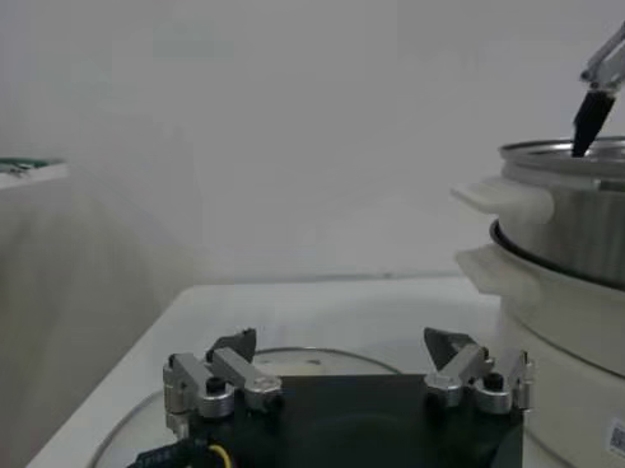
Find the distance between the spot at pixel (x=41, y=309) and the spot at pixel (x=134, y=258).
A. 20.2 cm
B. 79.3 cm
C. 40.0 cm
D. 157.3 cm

A

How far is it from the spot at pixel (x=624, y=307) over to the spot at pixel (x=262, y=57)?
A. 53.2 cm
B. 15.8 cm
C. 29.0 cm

A

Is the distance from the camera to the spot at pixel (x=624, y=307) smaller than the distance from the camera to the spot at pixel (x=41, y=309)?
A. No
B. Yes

B

